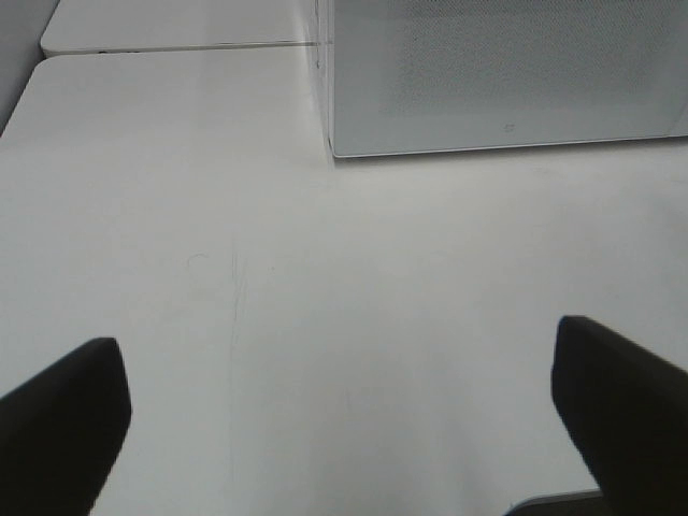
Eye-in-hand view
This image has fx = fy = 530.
Query: Work out how far the spot at (386, 284) is from the camera's viewpoint. Reply in plain English.
Result: The spot at (386, 284) sits about 17.8 inches away.
Query: How do the spot at (132, 309) and the spot at (470, 152) compare, which is closer to the camera? Reply in plain English.
Result: The spot at (132, 309) is nearer.
Query: From where this photo was taken, how far away is the spot at (648, 71)? Reply in plain English.
Result: It's 19.6 inches away.
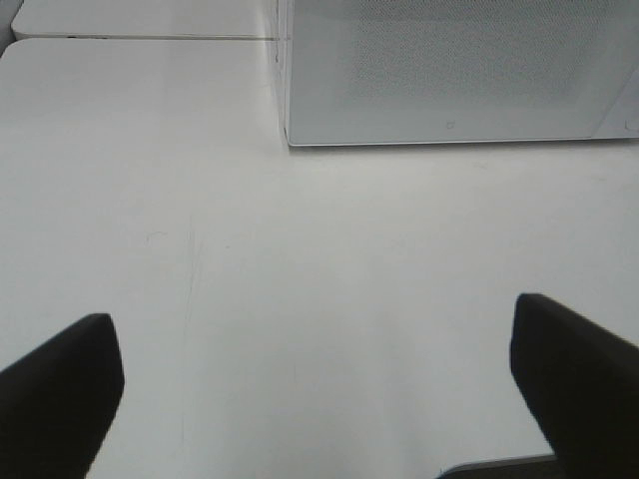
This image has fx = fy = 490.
Query: Work out how far the spot at (405, 180) is from the camera's viewpoint. Reply in plain English.
Result: The spot at (405, 180) sits about 20.6 inches away.
Query: How do the spot at (316, 345) and the spot at (568, 37) compare, which is closer to the camera? Reply in plain English.
Result: The spot at (316, 345) is nearer.
Query: From where this photo was taken, how far away is the spot at (139, 24)? Reply in plain English.
Result: It's 27.3 inches away.
